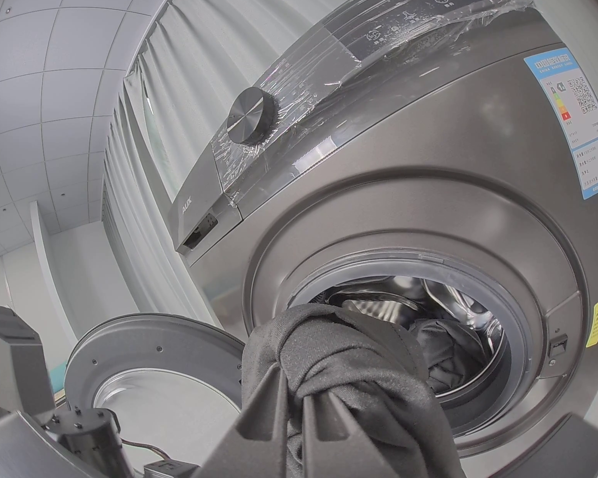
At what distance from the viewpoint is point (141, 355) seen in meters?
0.22

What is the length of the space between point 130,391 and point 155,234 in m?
1.43

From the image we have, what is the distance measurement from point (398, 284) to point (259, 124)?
0.45 metres

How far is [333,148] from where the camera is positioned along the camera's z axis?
161 mm

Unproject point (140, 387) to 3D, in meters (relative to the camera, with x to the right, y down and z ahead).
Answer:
(-0.252, 0.230, 0.208)

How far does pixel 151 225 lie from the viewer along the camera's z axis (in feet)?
4.35

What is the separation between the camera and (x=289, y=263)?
23.8 centimetres

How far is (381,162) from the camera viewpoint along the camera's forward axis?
0.15 meters

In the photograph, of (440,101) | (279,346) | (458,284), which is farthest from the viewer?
(458,284)

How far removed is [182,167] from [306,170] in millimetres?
1289

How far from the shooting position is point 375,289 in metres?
0.49

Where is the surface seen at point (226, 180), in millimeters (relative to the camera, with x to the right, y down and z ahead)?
(-86, -71, 227)

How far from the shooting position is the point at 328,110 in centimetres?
15.0

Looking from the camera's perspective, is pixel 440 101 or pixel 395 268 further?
pixel 395 268

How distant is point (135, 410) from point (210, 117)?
1228 mm

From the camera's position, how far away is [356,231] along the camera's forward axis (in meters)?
0.18

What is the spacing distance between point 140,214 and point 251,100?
1.80 m

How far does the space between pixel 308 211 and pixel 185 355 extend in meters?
0.28

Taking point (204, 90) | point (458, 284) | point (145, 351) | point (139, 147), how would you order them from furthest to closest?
point (139, 147), point (204, 90), point (145, 351), point (458, 284)

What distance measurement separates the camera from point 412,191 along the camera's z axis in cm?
14.7

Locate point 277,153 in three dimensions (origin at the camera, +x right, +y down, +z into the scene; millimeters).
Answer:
(-20, -83, 187)

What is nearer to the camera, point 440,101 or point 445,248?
point 440,101

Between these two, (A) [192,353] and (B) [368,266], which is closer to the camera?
(B) [368,266]
